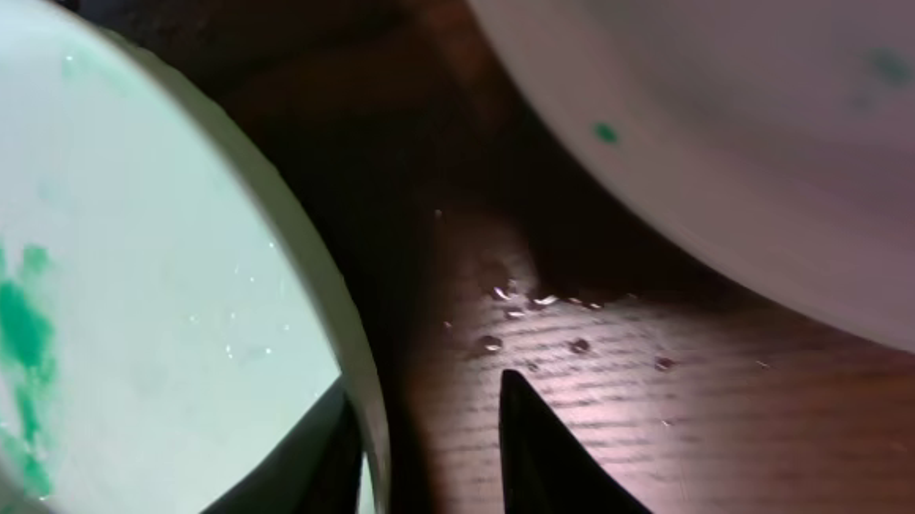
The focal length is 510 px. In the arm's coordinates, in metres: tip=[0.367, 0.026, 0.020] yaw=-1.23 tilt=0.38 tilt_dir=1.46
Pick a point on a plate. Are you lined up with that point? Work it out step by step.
Plate: pixel (81, 262)
Where the gripper would land: (465, 344)
Gap right in the picture ~ -0.096 m
Gap up in the picture ~ 0.016 m
Picture right, in the arm's axes = (cos(yaw), sin(yaw)) = (cos(-1.23), sin(-1.23)) = (0.334, -0.942)
Picture up, in the arm's axes = (-sin(yaw), cos(yaw)) = (0.942, 0.334)
Move = gap right * picture right + gap up * picture up = -0.096 * (0.334, -0.942) + 0.016 * (0.942, 0.334) = (-0.017, 0.096) m
New position = tip + move = (0.367, 0.026) + (-0.017, 0.096) = (0.350, 0.122) m
Length of the move = sqrt((-0.017)**2 + 0.096**2) = 0.097 m
Lined up (within 0.02 m)? 0.097 >= 0.02, so no
